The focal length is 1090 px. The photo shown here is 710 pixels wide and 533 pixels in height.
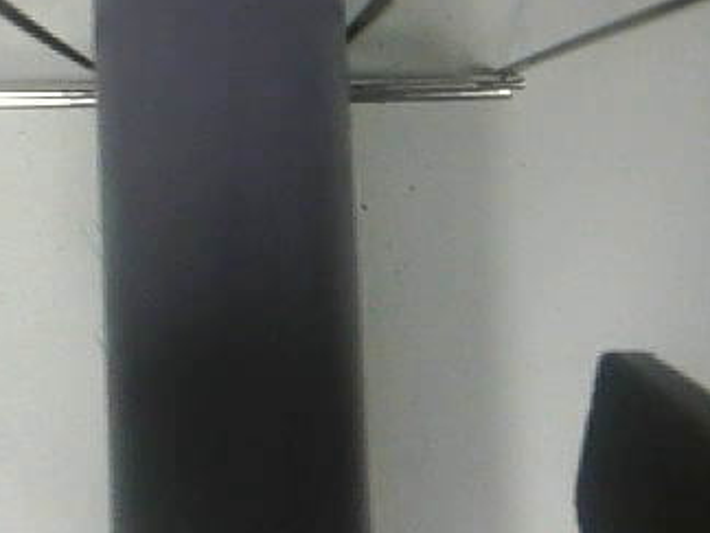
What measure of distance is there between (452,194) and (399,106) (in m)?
0.021

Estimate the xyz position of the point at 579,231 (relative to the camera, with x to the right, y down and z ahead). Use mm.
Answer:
(45, -7, 230)

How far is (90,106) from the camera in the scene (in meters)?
0.215

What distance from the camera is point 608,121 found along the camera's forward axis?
22.7 centimetres

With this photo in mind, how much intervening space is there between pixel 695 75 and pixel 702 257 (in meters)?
0.037

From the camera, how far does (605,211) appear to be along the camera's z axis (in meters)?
0.230

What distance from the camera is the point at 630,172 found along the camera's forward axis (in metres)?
0.229

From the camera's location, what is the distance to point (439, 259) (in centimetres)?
22.7

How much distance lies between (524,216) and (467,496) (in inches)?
2.30

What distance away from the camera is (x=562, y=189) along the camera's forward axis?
0.228 metres

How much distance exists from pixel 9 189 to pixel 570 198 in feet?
0.373

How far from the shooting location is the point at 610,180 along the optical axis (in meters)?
0.229

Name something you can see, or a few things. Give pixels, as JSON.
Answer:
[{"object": "brush handle", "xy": [218, 209]}]

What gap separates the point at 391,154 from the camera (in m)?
0.223

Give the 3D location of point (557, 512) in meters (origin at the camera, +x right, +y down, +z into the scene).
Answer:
(0.040, 0.049, 0.238)
